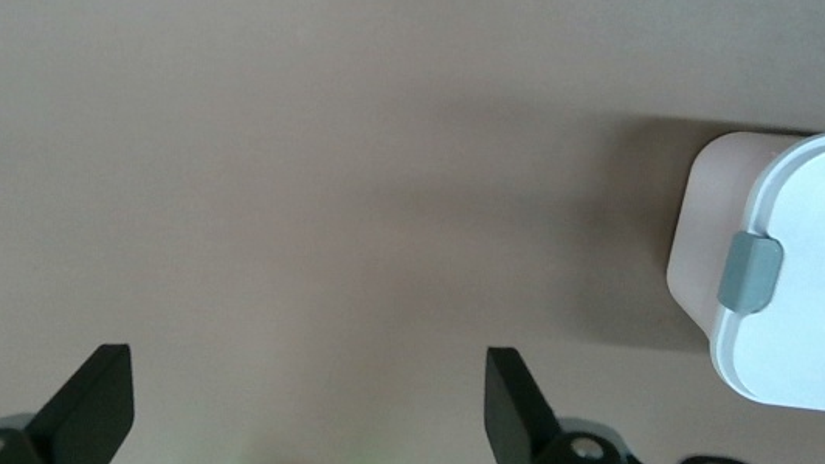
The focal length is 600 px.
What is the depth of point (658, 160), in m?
0.621
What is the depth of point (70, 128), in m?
0.618
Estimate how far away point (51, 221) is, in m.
0.642
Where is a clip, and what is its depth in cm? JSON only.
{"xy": [751, 273], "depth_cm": 47.3}
